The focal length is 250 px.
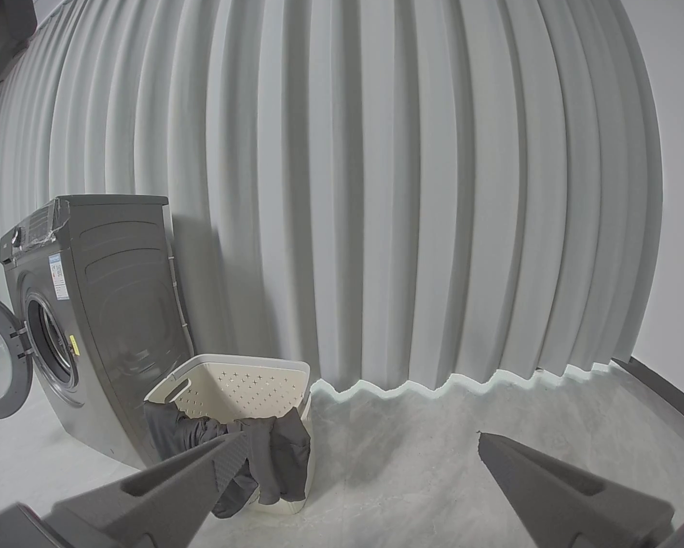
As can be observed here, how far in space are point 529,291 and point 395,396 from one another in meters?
0.725

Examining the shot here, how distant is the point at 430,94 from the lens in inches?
30.56

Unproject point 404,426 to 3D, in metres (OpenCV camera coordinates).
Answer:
(0.228, 0.552, 0.791)

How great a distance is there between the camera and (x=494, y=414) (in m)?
0.783

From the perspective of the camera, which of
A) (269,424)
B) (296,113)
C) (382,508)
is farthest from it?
(296,113)

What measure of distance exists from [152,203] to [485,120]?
1.185 m

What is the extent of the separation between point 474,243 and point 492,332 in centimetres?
37.4

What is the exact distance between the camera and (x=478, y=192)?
852mm

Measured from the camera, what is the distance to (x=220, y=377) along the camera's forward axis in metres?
0.675

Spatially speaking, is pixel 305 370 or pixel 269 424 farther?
pixel 305 370

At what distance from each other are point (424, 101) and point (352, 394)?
1.194 metres

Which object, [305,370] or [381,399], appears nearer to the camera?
[305,370]

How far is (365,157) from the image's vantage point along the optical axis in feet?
2.824

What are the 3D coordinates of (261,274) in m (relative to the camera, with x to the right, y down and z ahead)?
(-0.326, -0.004, 0.995)

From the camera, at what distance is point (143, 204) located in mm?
669

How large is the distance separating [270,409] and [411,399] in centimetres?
59.2

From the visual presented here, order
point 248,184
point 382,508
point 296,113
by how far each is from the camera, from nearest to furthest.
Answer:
point 382,508, point 296,113, point 248,184

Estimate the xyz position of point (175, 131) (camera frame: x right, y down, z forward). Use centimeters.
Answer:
(-64.6, -57.0, 82.0)

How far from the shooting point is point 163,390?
514mm

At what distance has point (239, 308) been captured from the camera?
0.953 metres

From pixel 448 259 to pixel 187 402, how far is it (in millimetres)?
956

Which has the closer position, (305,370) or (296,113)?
(305,370)

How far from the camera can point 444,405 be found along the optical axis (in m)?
0.878
